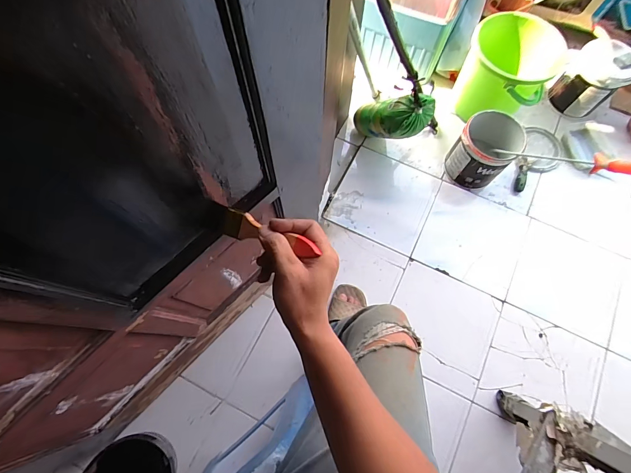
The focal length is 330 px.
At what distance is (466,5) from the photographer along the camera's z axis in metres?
1.28

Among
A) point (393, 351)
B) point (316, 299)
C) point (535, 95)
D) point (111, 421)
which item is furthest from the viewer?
point (535, 95)

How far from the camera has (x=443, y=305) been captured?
3.120 feet

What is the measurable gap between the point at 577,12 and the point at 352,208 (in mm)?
1251

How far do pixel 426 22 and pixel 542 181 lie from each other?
936mm

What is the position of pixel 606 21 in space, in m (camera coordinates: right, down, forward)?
(1.180, -0.872, 1.363)

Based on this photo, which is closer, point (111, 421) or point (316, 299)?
point (316, 299)

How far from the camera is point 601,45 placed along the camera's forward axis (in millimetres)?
1186

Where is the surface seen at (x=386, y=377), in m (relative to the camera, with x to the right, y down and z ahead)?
(0.095, 0.189, 0.442)

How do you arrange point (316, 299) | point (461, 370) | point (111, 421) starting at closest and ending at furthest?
1. point (316, 299)
2. point (111, 421)
3. point (461, 370)

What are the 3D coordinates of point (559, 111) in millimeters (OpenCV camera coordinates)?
(929, -476, 1274)

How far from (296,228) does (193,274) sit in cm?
28.3

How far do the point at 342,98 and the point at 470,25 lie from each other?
0.59 meters

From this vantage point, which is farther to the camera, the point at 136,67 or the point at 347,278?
the point at 347,278

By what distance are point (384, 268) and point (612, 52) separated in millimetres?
1111

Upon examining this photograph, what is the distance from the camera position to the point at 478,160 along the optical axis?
102.6 cm

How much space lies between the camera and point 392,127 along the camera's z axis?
93.8cm

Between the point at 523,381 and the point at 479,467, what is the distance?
0.26 metres

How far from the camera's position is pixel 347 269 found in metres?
1.01

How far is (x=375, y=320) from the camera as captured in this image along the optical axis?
50.0 centimetres

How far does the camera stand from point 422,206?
3.527ft

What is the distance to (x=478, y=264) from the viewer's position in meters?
1.01
